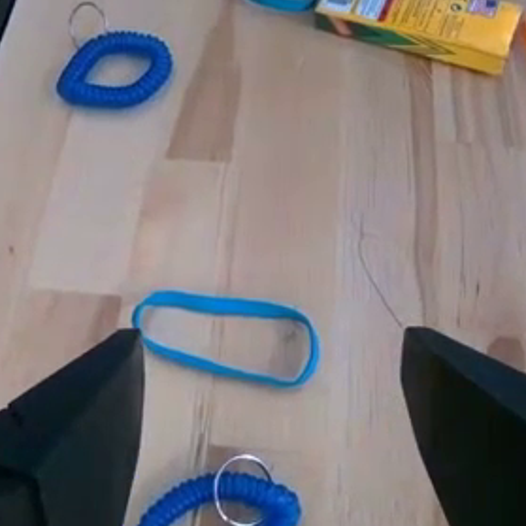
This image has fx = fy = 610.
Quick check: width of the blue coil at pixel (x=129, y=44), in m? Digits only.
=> 0.053
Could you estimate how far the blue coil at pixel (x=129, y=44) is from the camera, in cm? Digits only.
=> 31.3
